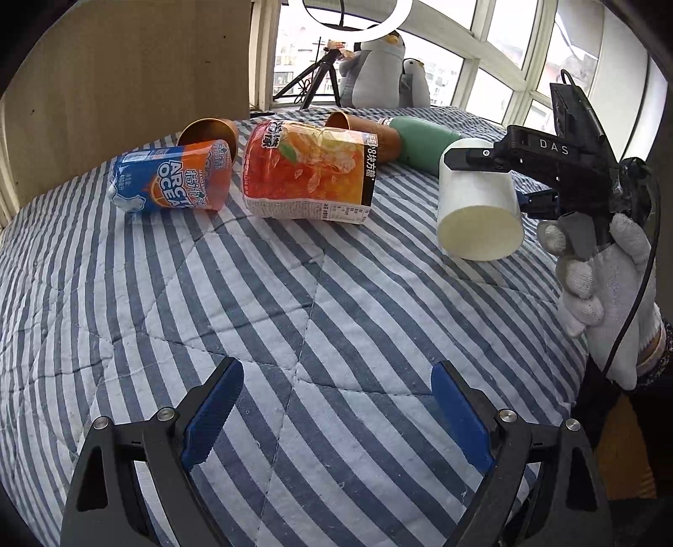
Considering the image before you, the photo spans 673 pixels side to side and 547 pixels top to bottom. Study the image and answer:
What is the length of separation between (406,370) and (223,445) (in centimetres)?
10.9

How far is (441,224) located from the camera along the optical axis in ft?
0.58

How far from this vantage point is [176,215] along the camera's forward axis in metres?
0.20

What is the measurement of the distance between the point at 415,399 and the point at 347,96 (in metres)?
0.71

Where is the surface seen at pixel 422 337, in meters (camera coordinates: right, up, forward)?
(0.054, -0.032, 0.157)

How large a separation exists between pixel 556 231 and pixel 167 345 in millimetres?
279

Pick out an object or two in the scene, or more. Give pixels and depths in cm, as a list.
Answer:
- striped bed (294, 294): 16.7 cm
- blue-and-orange bottle (168, 180): 17.1 cm
- green flask (425, 142): 29.5 cm
- cup (477, 206): 15.0 cm
- large orange bottle (306, 172): 16.5 cm

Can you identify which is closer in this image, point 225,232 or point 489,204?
point 489,204

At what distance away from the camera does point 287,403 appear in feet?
0.40

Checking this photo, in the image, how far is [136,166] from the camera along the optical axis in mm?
161

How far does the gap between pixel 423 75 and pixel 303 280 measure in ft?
2.82

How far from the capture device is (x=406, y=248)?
212mm

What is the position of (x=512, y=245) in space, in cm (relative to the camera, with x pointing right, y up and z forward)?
(13.8, 3.3, 16.9)

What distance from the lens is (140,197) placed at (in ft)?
0.57

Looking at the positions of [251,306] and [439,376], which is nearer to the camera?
[439,376]

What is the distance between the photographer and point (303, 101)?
0.46 m

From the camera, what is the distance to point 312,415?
0.395 ft

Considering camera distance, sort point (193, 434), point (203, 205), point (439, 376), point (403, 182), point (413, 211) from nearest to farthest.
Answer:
point (193, 434)
point (439, 376)
point (203, 205)
point (413, 211)
point (403, 182)
